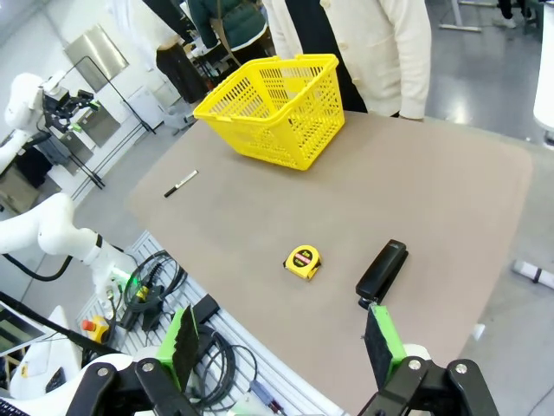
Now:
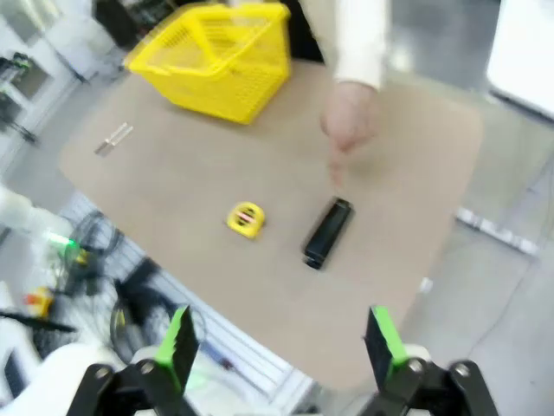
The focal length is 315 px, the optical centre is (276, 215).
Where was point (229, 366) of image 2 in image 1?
[277, 408]
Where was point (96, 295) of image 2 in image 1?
[151, 330]
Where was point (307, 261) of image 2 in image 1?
[361, 302]
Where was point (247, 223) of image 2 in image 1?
[304, 264]
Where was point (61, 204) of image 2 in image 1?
[127, 243]
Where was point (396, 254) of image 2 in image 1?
[448, 294]
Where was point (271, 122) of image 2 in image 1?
[329, 169]
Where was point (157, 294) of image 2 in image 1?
[212, 332]
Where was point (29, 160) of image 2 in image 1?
[94, 201]
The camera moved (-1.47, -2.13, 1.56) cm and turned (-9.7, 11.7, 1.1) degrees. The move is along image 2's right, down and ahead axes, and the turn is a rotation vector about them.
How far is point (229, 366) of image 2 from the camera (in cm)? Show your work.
Match in image 1: (277, 408)
Lens distortion: too large to triangulate
Estimated depth ≈ 60.2 cm
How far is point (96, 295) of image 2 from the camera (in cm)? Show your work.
Match in image 1: (151, 330)
Lens distortion: too large to triangulate
Estimated depth ≈ 79.3 cm
